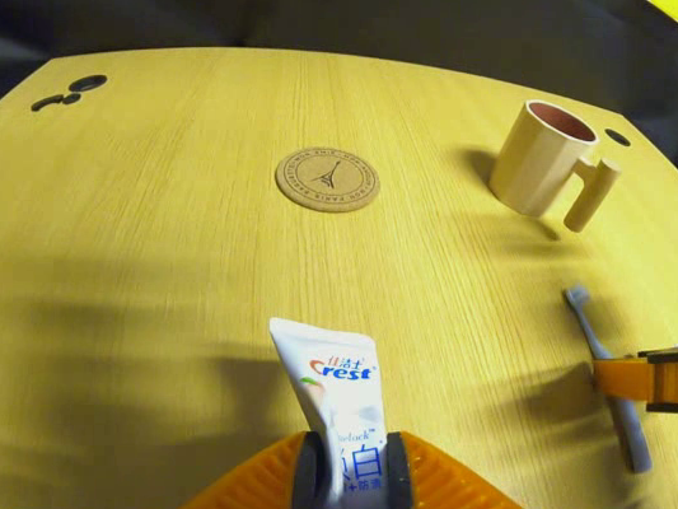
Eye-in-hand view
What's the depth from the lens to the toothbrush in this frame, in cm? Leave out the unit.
32.1

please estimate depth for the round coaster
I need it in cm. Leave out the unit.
36.2

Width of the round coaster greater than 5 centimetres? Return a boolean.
True

